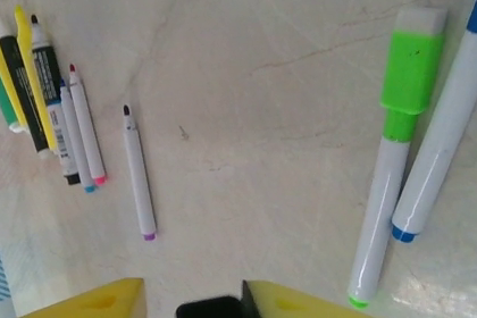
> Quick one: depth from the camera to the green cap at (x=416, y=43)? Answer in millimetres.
130 millimetres
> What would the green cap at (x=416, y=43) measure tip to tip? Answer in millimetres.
42 millimetres
